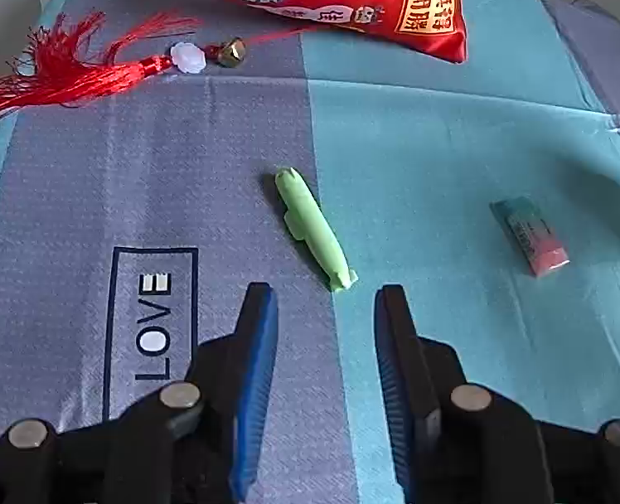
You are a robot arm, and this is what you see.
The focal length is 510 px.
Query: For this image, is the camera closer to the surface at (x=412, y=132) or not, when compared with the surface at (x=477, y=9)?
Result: Yes
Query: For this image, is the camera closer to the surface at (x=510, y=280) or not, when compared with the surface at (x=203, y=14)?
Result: Yes
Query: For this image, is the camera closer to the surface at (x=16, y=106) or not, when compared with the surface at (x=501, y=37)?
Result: Yes
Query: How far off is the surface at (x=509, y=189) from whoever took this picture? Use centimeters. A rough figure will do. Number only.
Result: 29
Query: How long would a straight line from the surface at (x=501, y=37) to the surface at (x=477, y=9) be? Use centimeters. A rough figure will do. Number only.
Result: 4
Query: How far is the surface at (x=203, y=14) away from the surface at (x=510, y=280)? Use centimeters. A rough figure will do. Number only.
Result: 25
